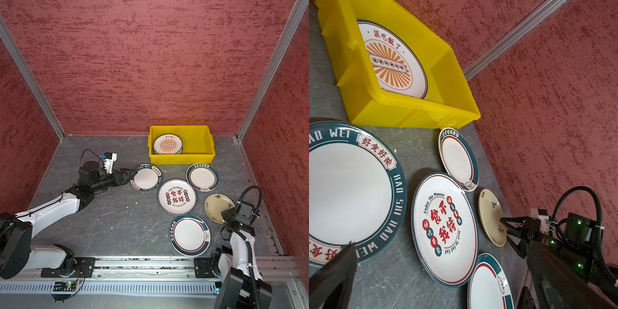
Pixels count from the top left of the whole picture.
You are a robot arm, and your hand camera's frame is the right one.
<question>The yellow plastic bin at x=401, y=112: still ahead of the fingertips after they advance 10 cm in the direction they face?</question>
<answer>Yes</answer>
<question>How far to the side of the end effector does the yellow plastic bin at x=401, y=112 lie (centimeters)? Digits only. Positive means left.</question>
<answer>+7.3</answer>
